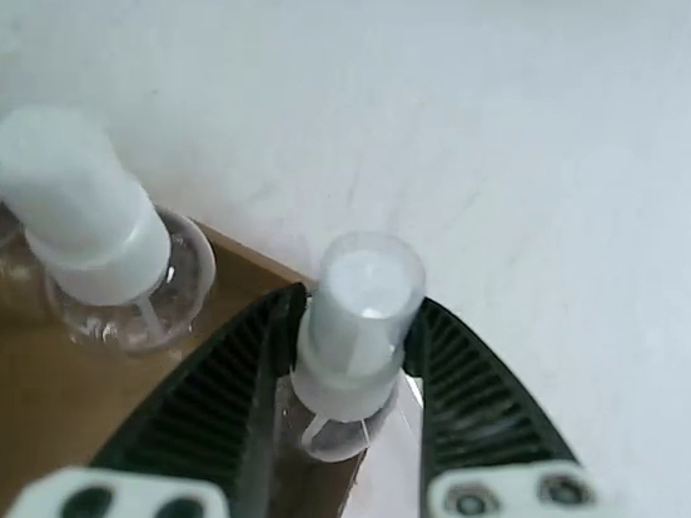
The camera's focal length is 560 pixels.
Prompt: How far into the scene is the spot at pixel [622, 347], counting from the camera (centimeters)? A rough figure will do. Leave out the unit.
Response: 26

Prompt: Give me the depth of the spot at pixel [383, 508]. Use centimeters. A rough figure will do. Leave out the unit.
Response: 22

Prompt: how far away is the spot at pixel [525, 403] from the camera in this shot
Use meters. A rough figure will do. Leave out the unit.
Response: 0.10

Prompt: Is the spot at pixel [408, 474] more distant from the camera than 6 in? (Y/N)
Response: Y

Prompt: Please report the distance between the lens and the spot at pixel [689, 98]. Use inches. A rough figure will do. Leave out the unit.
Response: 12

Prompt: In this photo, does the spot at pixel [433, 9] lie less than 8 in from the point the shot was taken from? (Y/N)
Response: N

